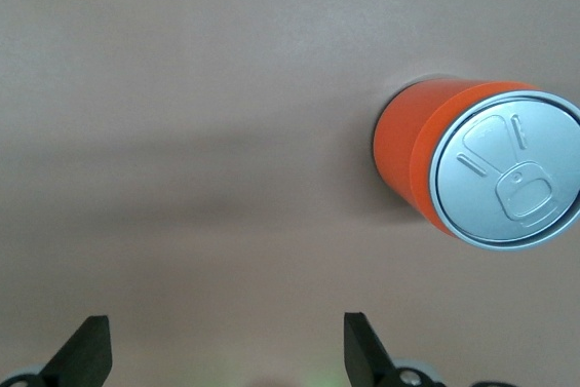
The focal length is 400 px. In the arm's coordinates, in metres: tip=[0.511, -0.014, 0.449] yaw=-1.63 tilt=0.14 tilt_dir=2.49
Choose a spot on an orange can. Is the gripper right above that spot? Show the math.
Orange can: at (480, 155)
Where the gripper would land: (267, 145)
Error right in the picture ~ 0.219 m
Error up in the picture ~ 0.021 m (measured in the arm's xy plane; from this camera angle, the point appears below the landing spot)
Picture right, in the arm's axes = (cos(yaw), sin(yaw)) = (cos(-1.63), sin(-1.63)) = (-0.059, -0.998)
Picture up, in the arm's axes = (-sin(yaw), cos(yaw)) = (0.998, -0.059)
Move = error right * picture right + error up * picture up = 0.219 * (-0.059, -0.998) + 0.021 * (0.998, -0.059) = (0.008, -0.220) m
Target = tip + move = (0.511, -0.014) + (0.008, -0.220) = (0.519, -0.234) m
Length of the move = sqrt(0.008**2 + (-0.220)**2) = 0.220 m
Lined up (within 0.02 m)? 0.220 >= 0.02, so no
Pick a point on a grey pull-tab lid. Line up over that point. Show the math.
Grey pull-tab lid: at (505, 165)
Where the gripper would land: (267, 145)
Error right in the picture ~ 0.244 m
Error up in the picture ~ 0.010 m (measured in the arm's xy plane; from this camera angle, the point appears below the landing spot)
Picture right, in the arm's axes = (cos(yaw), sin(yaw)) = (cos(-1.63), sin(-1.63)) = (-0.059, -0.998)
Picture up, in the arm's axes = (-sin(yaw), cos(yaw)) = (0.998, -0.059)
Move = error right * picture right + error up * picture up = 0.244 * (-0.059, -0.998) + 0.010 * (0.998, -0.059) = (-0.004, -0.244) m
Target = tip + move = (0.511, -0.014) + (-0.004, -0.244) = (0.507, -0.258) m
Length of the move = sqrt((-0.004)**2 + (-0.244)**2) = 0.244 m
Lined up already (within 0.02 m)? 0.244 >= 0.02, so no
